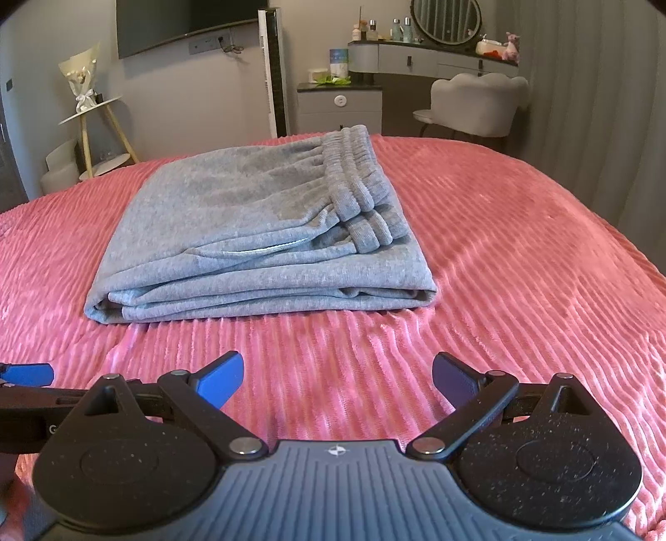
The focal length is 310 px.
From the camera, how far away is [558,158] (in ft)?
3.54

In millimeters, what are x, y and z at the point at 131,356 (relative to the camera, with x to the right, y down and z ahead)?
(-184, 69, 225)

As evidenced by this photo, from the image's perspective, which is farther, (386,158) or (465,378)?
(386,158)

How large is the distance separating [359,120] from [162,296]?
1.39 metres

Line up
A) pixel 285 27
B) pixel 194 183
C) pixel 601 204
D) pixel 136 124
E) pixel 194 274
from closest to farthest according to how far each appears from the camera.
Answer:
pixel 194 274 < pixel 194 183 < pixel 601 204 < pixel 285 27 < pixel 136 124

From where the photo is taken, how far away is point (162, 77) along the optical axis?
4.571ft

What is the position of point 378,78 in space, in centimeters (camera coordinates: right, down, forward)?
(19.4, -98.2, 127.7)

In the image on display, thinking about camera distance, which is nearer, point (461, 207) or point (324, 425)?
point (324, 425)

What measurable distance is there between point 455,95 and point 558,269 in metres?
1.16

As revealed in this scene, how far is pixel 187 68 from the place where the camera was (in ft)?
4.58

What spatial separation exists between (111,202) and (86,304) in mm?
311

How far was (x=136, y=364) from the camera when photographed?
21.9 cm

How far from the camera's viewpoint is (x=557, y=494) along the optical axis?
3.4 cm

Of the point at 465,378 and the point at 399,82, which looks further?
the point at 399,82

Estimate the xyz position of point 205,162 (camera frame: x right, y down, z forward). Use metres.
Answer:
(-0.174, -0.153, 0.360)

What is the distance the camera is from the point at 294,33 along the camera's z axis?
1.31 m

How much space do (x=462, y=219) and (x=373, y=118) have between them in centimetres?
121.9

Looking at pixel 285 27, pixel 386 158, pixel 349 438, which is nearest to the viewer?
pixel 349 438

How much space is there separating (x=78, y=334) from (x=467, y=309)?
39.2cm

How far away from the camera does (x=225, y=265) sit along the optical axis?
0.813 ft

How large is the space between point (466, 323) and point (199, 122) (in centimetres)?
198.1

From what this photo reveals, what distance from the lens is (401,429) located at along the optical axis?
175mm

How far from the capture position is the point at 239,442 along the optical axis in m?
0.06
